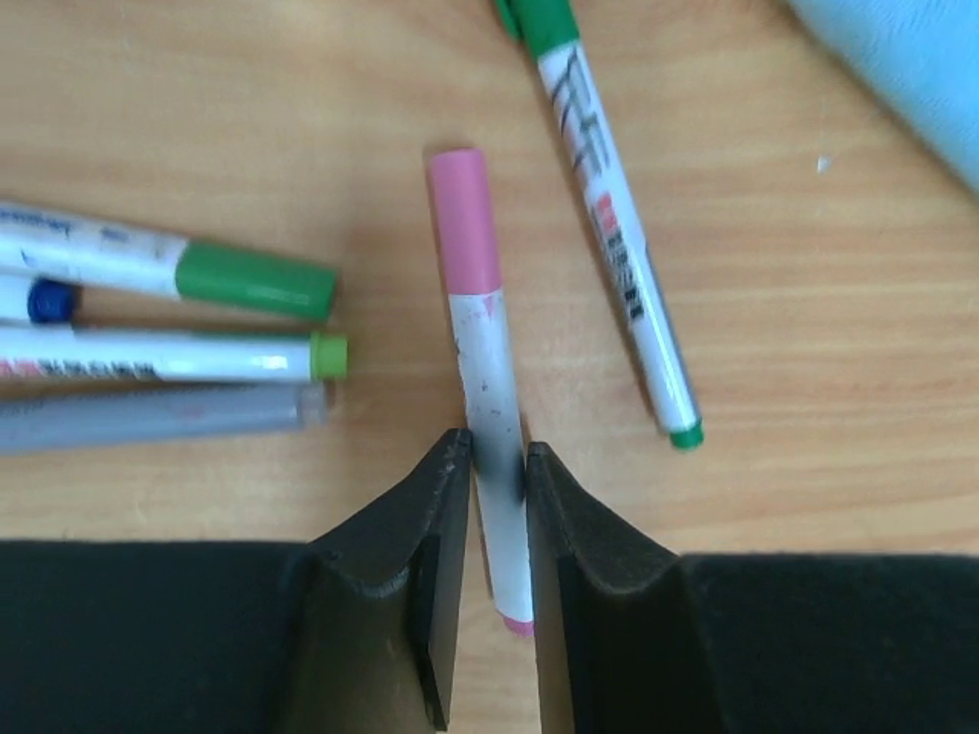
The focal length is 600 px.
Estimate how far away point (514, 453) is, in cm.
14.5
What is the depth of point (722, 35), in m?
0.137
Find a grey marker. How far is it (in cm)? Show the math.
Pixel: (153, 416)
Edge pixels: (161, 389), (165, 440)
Size in the image = √((165 - 161)² + (440 - 389)²) = 51 px
True size ≈ 1.1 cm
Depth = focal length × true size / size in the image = 600 × 1.1 / 51 = 12.9 cm
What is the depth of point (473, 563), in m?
0.162
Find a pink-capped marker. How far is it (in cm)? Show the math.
Pixel: (487, 383)
Edge pixels: (464, 396), (516, 389)
Size in the image = √((516 - 464)² + (396 - 389)²) = 52 px
True size ≈ 1.2 cm
Depth = focal length × true size / size in the image = 600 × 1.2 / 52 = 13.8 cm
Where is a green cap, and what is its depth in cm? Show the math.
Pixel: (253, 282)
Edge pixels: (178, 264), (333, 295)
Size in the image = √((333 - 178)² + (295 - 264)²) = 158 px
True size ≈ 3.1 cm
Depth = focal length × true size / size in the image = 600 × 3.1 / 158 = 11.8 cm
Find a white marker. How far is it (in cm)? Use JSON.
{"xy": [169, 357], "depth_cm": 12.3}
